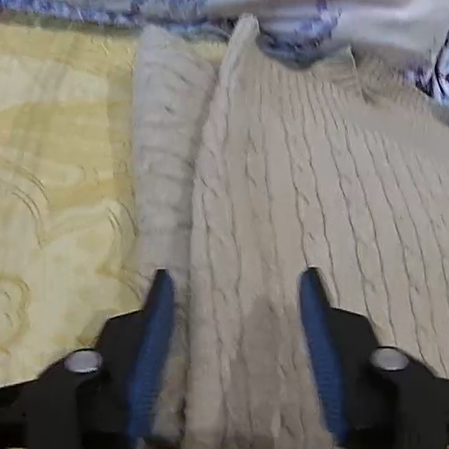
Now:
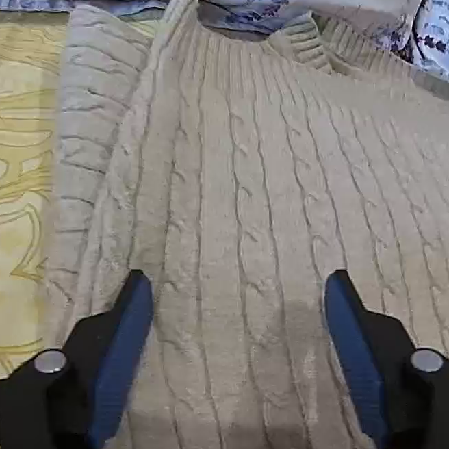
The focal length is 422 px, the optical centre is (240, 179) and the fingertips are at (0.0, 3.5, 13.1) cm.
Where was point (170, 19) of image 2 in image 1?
[237, 44]
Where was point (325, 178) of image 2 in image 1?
[364, 192]
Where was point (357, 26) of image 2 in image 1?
[388, 61]
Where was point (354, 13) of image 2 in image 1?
[387, 49]
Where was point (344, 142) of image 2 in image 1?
[377, 162]
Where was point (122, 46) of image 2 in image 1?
[191, 69]
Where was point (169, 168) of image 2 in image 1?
[244, 176]
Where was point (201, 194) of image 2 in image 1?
[270, 199]
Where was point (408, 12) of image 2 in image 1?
[433, 50]
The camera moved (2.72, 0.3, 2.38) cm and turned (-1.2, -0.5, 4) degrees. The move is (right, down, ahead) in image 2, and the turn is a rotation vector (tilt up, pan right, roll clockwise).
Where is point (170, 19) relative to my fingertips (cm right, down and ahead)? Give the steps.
Match in image 1: (237, 44)
Lens distortion: too large to triangulate
Depth by eye ≈ 18.8 cm
Right of the camera ≈ -3.3 cm
Down from the camera ≈ -7.6 cm
Offset = (right, down, depth) - fingertips = (-3.3, -7.6, 18.8) - (0.0, 3.5, 13.1) = (-3.3, -11.1, 5.7) cm
Would closing now pinch that exact spot? no
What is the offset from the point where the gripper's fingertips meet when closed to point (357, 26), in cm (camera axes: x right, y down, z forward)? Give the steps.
Match in image 1: (388, 61)
Lens distortion: too large to triangulate
Depth by eye ≈ 27.1 cm
Right of the camera ≈ 8.2 cm
Down from the camera ≈ -10.6 cm
Offset = (right, down, depth) - fingertips = (8.2, -10.6, 27.1) - (0.0, 3.5, 13.1) = (8.2, -14.1, 14.0) cm
Would closing now pinch that exact spot? no
